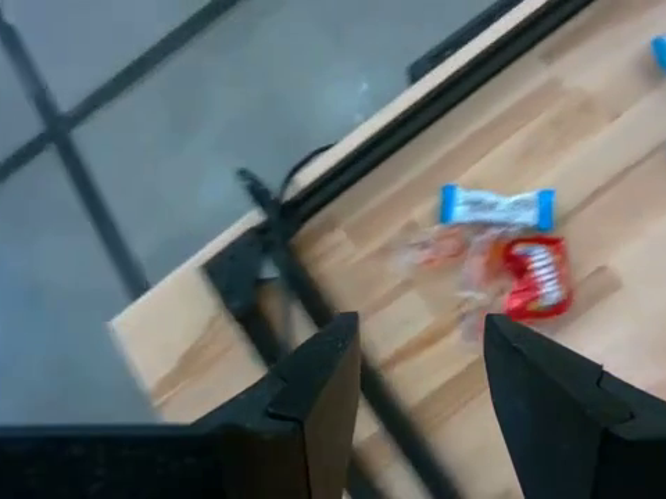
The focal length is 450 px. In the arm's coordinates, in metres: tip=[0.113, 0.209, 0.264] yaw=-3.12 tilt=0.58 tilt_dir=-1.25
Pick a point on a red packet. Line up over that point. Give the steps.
Red packet: at (533, 275)
Spot straight below the gripper: (459, 343)
Error right in the picture ≈ 0.058 m
Error up in the picture ≈ 0.051 m
Picture right, in the arm's axes = (cos(yaw), sin(yaw)) = (cos(-3.12), sin(-3.12)) = (-1.000, -0.022)
Picture up, in the arm's axes = (-sin(yaw), cos(yaw)) = (0.022, -1.000)
Move = error right × picture right + error up × picture up = 0.058 × (-1.000, -0.022) + 0.051 × (0.022, -1.000) = (-0.057, -0.052) m
Target = tip + move = (0.113, 0.209) + (-0.057, -0.052) = (0.056, 0.157) m
Length of the move = √((-0.057)² + (-0.052)²) = 0.077 m
Lined up to begin with (within 0.02 m)? 0.077 ≥ 0.02, so no
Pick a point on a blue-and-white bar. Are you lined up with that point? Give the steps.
Blue-and-white bar: at (498, 208)
Spot straight below the gripper: (459, 343)
Error right in the picture ≈ 0.035 m
Error up in the picture ≈ 0.107 m
Picture right, in the arm's axes = (cos(yaw), sin(yaw)) = (cos(-3.12), sin(-3.12)) = (-1.000, -0.022)
Picture up, in the arm's axes = (-sin(yaw), cos(yaw)) = (0.022, -1.000)
Move = error right × picture right + error up × picture up = 0.035 × (-1.000, -0.022) + 0.107 × (0.022, -1.000) = (-0.033, -0.108) m
Target = tip + move = (0.113, 0.209) + (-0.033, -0.108) = (0.080, 0.101) m
Length of the move = √((-0.033)² + (-0.108)²) = 0.113 m
Lined up (within 0.02 m)? 0.113 ≥ 0.02, so no
